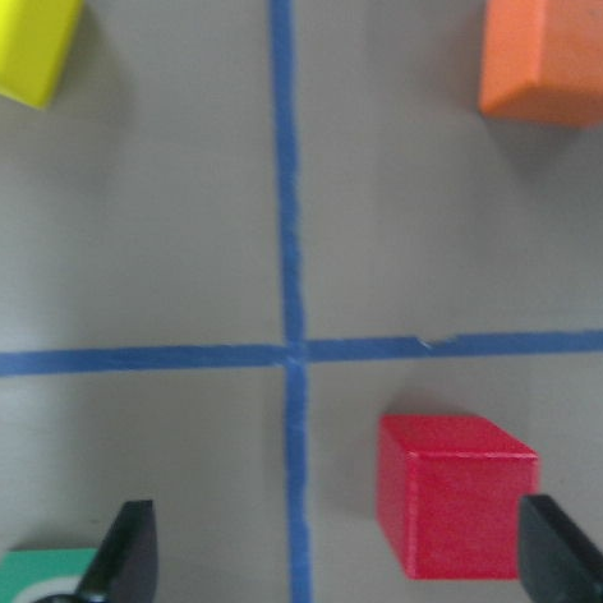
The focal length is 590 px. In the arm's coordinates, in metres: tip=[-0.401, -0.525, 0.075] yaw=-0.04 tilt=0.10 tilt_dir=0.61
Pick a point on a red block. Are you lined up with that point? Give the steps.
Red block: pixel (456, 474)
Spot straight below the gripper: (299, 421)
Error right in the picture ≈ 0.051 m
Error up in the picture ≈ -0.008 m
Picture right, in the arm's axes = (cos(yaw), sin(yaw)) = (cos(-0.04), sin(-0.04)) = (0.999, -0.040)
Picture up, in the arm's axes = (-sin(yaw), cos(yaw)) = (0.040, 0.999)
Move = error right * picture right + error up * picture up = 0.051 * (0.999, -0.040) + (-0.008) * (0.040, 0.999) = (0.051, -0.010) m
Target = tip + move = (-0.401, -0.525) + (0.051, -0.010) = (-0.350, -0.535) m
Length of the move = sqrt(0.051^2 + (-0.010)^2) = 0.052 m
Lined up (within 0.02 m)? 0.052 >= 0.02, so no
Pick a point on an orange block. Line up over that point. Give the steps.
Orange block: pixel (572, 56)
Spot straight below the gripper: (299, 421)
Error right in the picture ≈ 0.091 m
Error up in the picture ≈ 0.135 m
Picture right, in the arm's axes = (cos(yaw), sin(yaw)) = (cos(-0.04), sin(-0.04)) = (0.999, -0.040)
Picture up, in the arm's axes = (-sin(yaw), cos(yaw)) = (0.040, 0.999)
Move = error right * picture right + error up * picture up = 0.091 * (0.999, -0.040) + 0.135 * (0.040, 0.999) = (0.096, 0.131) m
Target = tip + move = (-0.401, -0.525) + (0.096, 0.131) = (-0.305, -0.394) m
Length of the move = sqrt(0.096^2 + 0.131^2) = 0.162 m
Lined up before the move (within 0.02 m)? 0.162 >= 0.02, so no
